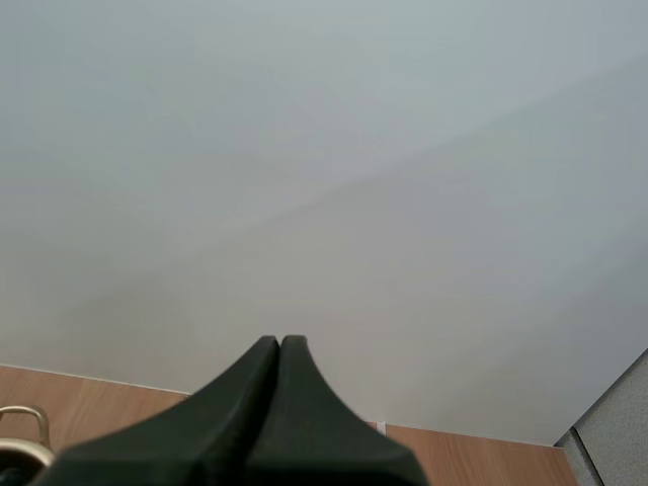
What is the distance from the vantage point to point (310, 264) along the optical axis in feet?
1.31

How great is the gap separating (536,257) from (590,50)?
184mm

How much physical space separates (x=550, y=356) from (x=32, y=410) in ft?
1.87

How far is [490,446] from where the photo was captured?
552 millimetres

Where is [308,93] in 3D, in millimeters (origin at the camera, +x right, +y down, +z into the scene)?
(-14, -119, 304)

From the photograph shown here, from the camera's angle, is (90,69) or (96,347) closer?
(90,69)

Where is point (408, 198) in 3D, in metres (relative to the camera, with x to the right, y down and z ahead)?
(0.073, -0.043, 0.352)

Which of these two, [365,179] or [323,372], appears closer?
[365,179]

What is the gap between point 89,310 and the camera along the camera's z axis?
0.46 metres

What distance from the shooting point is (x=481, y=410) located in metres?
0.53

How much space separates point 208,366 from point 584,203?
0.46 m

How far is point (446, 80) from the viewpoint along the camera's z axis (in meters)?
0.29

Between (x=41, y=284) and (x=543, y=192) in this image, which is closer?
(x=543, y=192)

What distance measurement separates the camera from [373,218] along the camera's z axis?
36.4cm

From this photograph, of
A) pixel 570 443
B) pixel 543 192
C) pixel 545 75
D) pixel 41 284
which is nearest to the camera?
pixel 545 75

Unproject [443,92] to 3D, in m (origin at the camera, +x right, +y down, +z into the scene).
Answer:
(0.090, -0.119, 0.300)

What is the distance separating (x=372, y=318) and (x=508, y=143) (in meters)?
0.23

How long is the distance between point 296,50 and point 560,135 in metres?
0.22

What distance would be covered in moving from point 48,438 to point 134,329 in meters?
0.13

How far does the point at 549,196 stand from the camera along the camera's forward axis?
346 mm

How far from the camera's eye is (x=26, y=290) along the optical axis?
17.43 inches

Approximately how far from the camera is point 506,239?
0.37 meters

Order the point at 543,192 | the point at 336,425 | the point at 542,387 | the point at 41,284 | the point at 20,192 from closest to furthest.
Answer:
the point at 336,425
the point at 543,192
the point at 20,192
the point at 41,284
the point at 542,387
